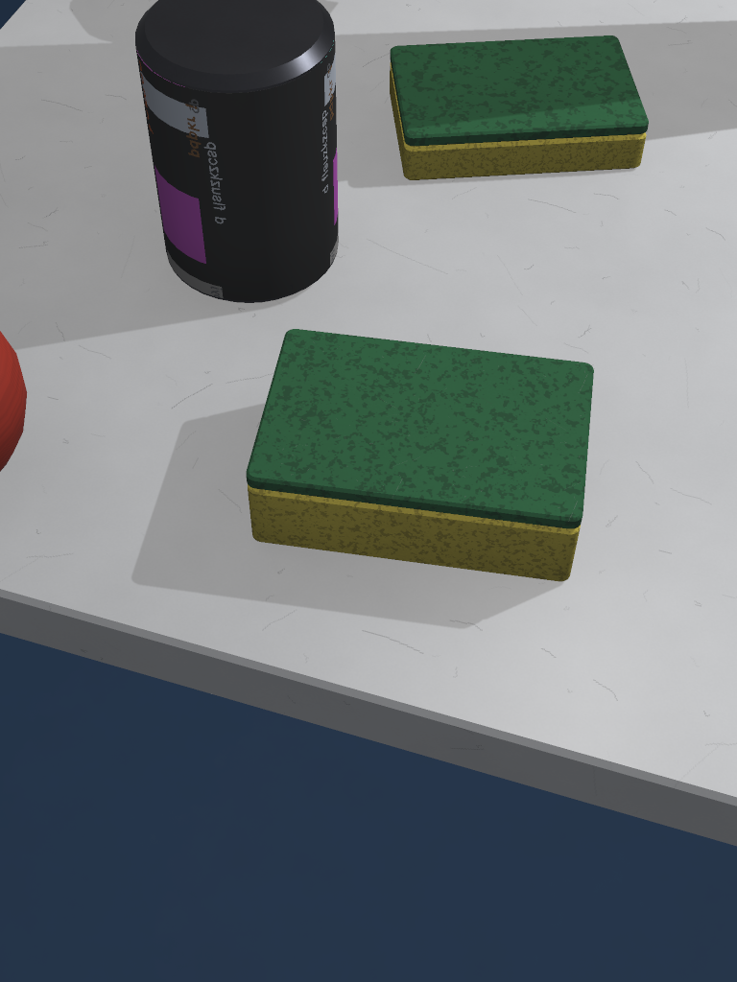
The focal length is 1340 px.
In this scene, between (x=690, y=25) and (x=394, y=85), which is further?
(x=690, y=25)

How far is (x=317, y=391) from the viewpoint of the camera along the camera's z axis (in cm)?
47.6

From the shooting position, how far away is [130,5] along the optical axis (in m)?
0.699

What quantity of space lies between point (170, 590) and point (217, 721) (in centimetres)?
102.0

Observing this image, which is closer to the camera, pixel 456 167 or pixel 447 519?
pixel 447 519

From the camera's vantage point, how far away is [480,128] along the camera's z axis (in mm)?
592

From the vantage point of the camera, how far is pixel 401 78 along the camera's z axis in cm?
61.6

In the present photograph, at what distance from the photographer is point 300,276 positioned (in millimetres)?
551

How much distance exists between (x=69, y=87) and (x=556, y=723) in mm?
406

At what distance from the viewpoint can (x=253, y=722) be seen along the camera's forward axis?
1.459 meters

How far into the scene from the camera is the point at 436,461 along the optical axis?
45.6 centimetres

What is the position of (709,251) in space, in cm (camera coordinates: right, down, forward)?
(14.8, -10.4, 58.0)

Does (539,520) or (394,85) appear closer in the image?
(539,520)

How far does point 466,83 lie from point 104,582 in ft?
0.972

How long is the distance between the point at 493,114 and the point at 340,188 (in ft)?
0.250

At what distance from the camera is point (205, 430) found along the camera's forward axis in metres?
0.514

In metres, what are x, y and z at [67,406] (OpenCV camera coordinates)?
(-0.117, -0.033, 0.522)
